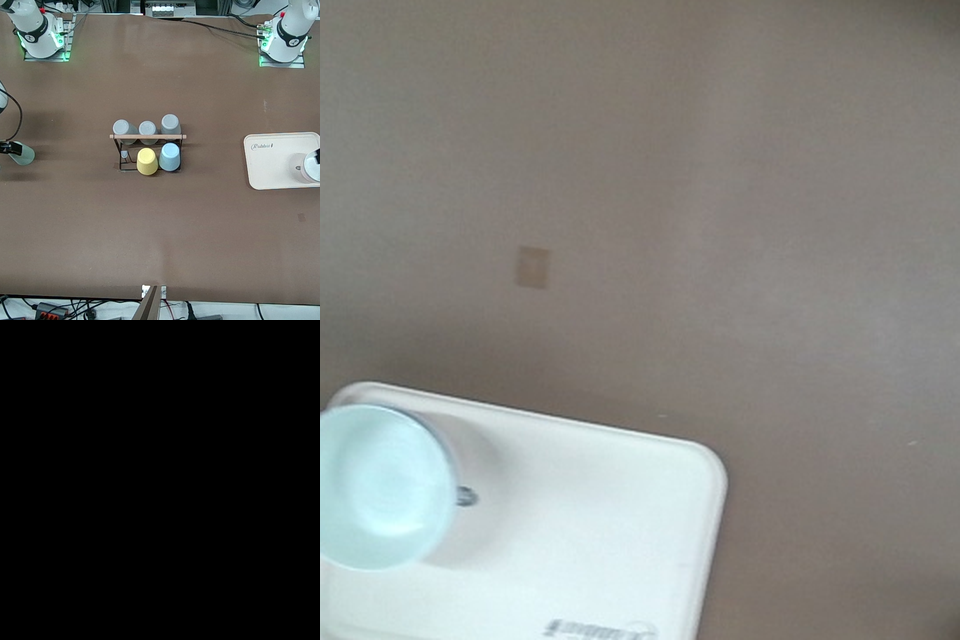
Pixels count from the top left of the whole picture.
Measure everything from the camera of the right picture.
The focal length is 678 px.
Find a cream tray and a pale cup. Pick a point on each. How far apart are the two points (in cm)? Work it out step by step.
Cream tray: at (608, 542), depth ≈ 53.8 cm
Pale cup: at (367, 487), depth ≈ 50.7 cm
Offset in the image plane ≈ 18.5 cm
Depth offset = 53.8 − 50.7 = 3.1 cm
Distance = √(offset in the image plane² + depth offset²) = √(18.5² + 3.1²) = 18.8 cm
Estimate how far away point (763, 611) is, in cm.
55.3
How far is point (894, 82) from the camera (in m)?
0.497
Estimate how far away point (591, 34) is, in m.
0.484
